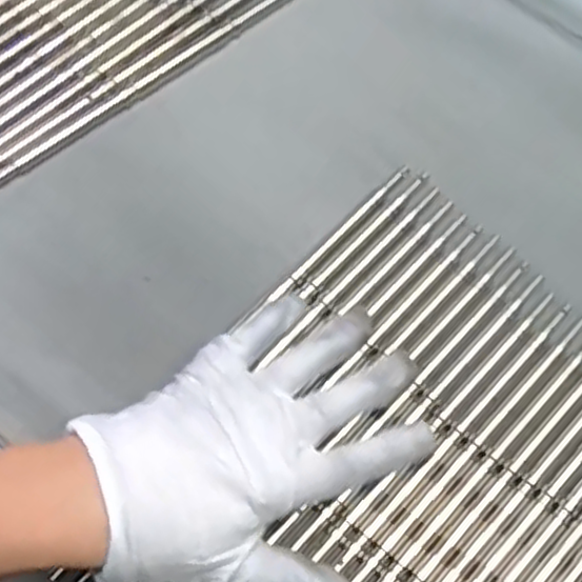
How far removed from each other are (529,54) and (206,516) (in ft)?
1.04

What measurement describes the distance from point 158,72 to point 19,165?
0.09 m

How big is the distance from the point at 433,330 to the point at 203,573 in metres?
0.16

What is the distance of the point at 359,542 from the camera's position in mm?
328

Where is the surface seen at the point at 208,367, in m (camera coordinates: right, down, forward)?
(-0.036, 0.036, 0.336)

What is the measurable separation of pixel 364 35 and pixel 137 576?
0.32 metres

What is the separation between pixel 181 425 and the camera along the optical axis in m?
0.31

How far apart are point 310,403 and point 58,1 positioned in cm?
27.0

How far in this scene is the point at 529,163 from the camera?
419 millimetres

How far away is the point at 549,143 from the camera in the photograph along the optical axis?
42.6 cm

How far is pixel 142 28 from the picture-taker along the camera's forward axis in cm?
43.9

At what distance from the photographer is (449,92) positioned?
0.43 metres

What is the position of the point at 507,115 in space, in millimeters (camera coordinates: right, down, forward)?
(120, -94, 432)

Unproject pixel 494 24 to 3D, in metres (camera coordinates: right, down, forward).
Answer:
(0.116, -0.148, 0.453)

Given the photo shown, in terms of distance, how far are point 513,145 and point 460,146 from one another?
0.03 metres

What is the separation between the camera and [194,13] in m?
0.44

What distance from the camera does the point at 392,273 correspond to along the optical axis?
383 mm

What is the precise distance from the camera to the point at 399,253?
38.7 centimetres
